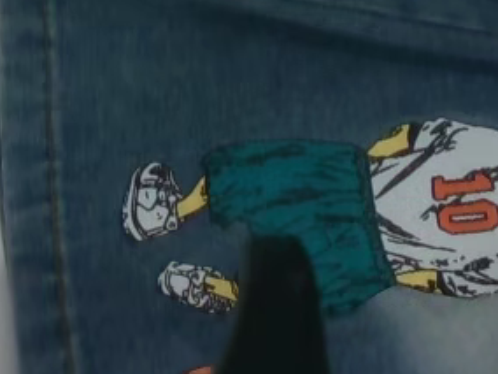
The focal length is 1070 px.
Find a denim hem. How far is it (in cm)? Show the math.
Pixel: (27, 53)
Endpoints: (6, 228), (62, 224)
Size in the image = √((62 − 6)² + (228 − 224)²) = 56 px
Real size ≈ 1.7 cm
Depth = focal length × real size ÷ size in the image = 1070 × 1.7 ÷ 56 = 32.5 cm
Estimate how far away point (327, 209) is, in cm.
35.5
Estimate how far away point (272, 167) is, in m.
0.354
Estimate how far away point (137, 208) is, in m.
0.341
